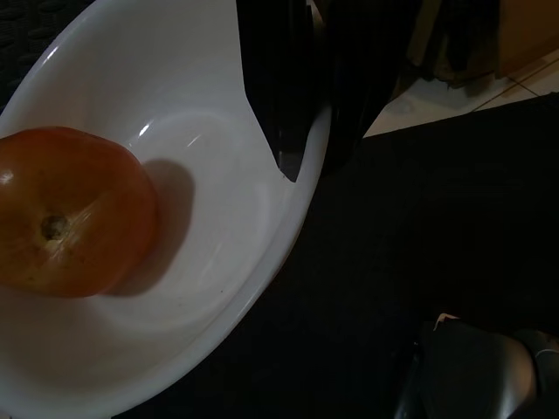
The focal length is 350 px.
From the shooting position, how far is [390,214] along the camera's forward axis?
0.530m

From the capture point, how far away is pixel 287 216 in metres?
0.076

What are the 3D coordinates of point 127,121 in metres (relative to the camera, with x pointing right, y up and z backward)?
(-0.069, 0.044, -0.159)

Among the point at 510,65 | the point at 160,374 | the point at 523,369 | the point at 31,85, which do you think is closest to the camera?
the point at 160,374

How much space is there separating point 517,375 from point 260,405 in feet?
1.084

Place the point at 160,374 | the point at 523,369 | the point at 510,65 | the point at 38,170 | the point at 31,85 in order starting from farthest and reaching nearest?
the point at 510,65 → the point at 523,369 → the point at 31,85 → the point at 38,170 → the point at 160,374

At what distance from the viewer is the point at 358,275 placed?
507 mm

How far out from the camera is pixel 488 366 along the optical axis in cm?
27.6

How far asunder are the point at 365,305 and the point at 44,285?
1.407ft

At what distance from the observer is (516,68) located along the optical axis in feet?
1.661

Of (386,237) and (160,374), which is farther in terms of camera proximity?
(386,237)

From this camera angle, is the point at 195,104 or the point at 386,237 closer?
the point at 195,104

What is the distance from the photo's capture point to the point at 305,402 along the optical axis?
1.535ft

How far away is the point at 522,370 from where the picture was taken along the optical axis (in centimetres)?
25.7

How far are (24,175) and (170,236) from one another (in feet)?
0.191

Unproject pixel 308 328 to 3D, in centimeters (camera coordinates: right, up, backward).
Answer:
(4.1, -15.8, -49.7)

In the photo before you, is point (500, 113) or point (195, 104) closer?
point (195, 104)

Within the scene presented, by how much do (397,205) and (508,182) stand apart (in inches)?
6.34

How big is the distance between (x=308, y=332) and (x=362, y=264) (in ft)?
0.408

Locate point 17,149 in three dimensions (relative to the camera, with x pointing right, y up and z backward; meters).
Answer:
(-0.089, 0.023, -0.118)

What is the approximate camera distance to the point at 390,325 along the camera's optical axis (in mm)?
476

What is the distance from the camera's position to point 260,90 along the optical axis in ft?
0.223

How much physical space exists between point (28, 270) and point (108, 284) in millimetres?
28
